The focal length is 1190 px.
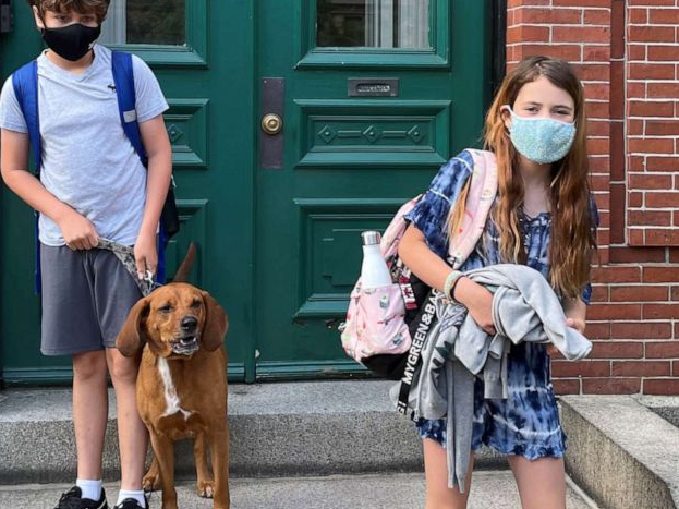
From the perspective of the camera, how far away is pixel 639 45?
5.38 metres

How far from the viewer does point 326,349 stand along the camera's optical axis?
5.72 m

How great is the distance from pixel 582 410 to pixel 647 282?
0.73 metres

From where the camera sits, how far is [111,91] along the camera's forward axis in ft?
14.8

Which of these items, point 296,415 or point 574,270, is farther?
point 296,415

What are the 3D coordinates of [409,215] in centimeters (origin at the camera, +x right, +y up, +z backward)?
(20, 11, -342)

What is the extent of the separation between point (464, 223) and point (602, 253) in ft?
7.16

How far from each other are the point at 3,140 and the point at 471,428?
2.21 meters

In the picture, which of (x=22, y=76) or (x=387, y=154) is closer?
(x=22, y=76)

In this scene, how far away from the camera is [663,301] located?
18.0 feet

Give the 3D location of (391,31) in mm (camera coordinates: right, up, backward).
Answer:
(253, 1080, -5726)

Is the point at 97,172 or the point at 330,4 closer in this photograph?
the point at 97,172

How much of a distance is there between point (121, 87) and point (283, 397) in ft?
5.55

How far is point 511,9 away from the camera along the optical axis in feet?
17.9

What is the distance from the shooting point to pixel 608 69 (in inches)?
211

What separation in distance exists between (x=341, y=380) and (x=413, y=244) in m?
2.44

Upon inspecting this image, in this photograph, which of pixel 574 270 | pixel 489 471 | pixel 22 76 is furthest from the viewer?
pixel 489 471

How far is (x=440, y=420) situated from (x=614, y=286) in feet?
7.43

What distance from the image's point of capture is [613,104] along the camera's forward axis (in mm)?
5425

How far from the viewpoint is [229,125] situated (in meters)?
5.56

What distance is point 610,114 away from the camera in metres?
5.42

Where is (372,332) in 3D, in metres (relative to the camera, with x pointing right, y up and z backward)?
(0.09, -0.22, -3.35)

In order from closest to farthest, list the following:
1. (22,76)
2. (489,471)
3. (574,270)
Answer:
1. (574,270)
2. (22,76)
3. (489,471)
